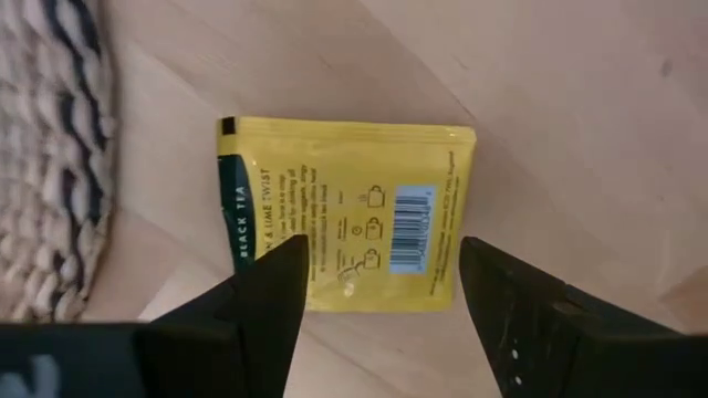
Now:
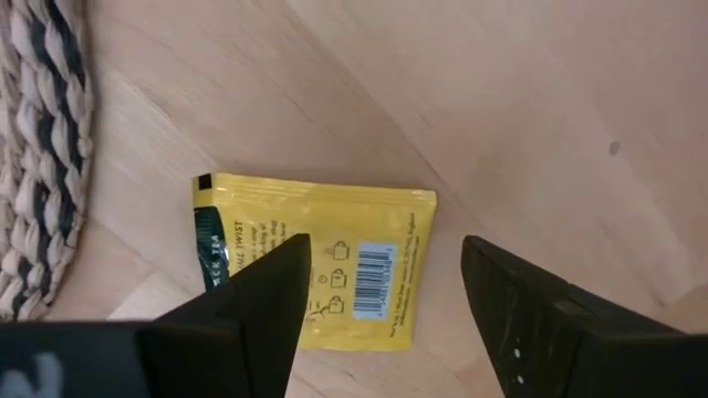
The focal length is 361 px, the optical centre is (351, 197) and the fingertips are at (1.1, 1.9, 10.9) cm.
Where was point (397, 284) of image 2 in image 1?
[437, 232]
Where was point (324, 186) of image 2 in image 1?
[354, 125]
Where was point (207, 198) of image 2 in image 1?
[231, 145]
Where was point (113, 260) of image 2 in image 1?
[144, 245]
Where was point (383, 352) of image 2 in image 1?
[422, 313]
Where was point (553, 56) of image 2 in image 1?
out of view
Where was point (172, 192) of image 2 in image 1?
[197, 162]
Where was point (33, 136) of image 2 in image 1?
[55, 119]
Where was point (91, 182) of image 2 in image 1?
[117, 164]
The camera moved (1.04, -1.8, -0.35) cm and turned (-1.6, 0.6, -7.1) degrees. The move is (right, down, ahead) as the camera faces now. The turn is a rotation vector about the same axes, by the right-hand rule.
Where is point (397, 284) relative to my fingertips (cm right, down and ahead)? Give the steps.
Match in image 1: (437, 232)
Lens distortion: small
Corrected for the turn = (437, 232) rotated by (1.6, -0.6, 7.1) degrees = (428, 232)
Parallax in y = 232 - 284 = -52 px
Pixels from centre = 232 - 197 = 35 px
Depth = (focal length * move down - pixels from centre * move ahead) / parallax = (361 * (-1.8) - 35 * (-0.35)) / (-52) = (-649.8 - (-12.25)) / (-52) = -637.55 / (-52) = 12.3 cm
Right of the camera = (x - centre x) * depth / focal length = (397 - 351) * 12.3 / 361 = 1.6 cm
Down from the camera = (y - centre y) * depth / focal length = (284 - 197) * 12.3 / 361 = 3.0 cm
From the fingertips = (right, down, depth) - fingertips = (1.6, 3.0, 12.3) - (1.1, 1.9, 10.9) = (0.5, 1.1, 1.4) cm
Between the fingers? maybe
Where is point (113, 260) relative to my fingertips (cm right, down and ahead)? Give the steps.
Match in image 1: (144, 245)
Lens distortion: small
Corrected for the turn = (144, 245) rotated by (1.6, -0.6, 7.1) degrees = (136, 209)
Parallax in y = 209 - 260 = -51 px
Pixels from centre = 209 - 197 = 12 px
Depth = (focal length * move down - pixels from centre * move ahead) / parallax = (361 * (-1.8) - 12 * (-0.35)) / (-51) = (-649.8 - (-4.2)) / (-51) = -645.6 / (-51) = 12.7 cm
Right of the camera = (x - centre x) * depth / focal length = (113 - 351) * 12.7 / 361 = -8.4 cm
Down from the camera = (y - centre y) * depth / focal length = (260 - 197) * 12.7 / 361 = 2.2 cm
From the fingertips = (right, down, depth) - fingertips = (-8.4, 2.2, 12.7) - (1.1, 1.9, 10.9) = (-9.5, 0.3, 1.8) cm
Between the fingers? no
